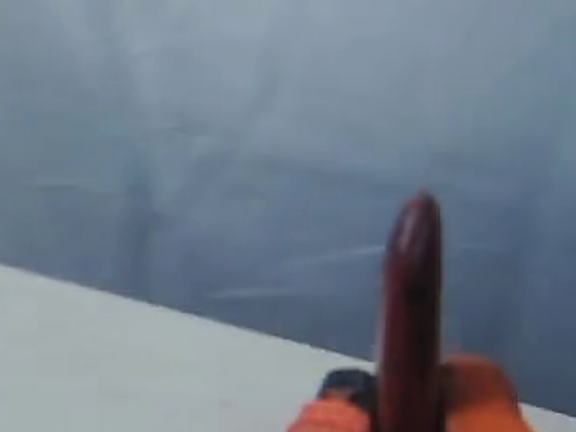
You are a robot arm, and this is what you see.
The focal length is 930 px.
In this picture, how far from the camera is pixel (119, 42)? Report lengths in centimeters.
53.2 cm

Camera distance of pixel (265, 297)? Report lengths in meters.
0.622 m

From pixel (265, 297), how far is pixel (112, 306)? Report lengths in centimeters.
15.6 cm

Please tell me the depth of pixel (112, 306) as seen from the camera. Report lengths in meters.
0.484 m

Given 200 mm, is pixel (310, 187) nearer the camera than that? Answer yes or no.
No

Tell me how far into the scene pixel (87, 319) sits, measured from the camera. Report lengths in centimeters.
47.7 cm

